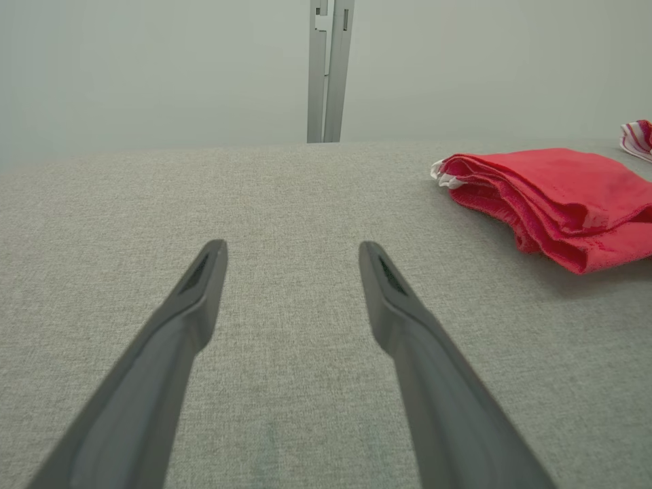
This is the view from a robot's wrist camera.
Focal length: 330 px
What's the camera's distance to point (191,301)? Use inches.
3.0 inches
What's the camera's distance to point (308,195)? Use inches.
12.2 inches
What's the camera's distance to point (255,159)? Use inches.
14.8 inches
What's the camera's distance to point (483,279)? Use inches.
9.6 inches
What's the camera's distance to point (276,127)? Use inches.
27.9 inches
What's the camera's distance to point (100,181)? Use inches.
12.7 inches
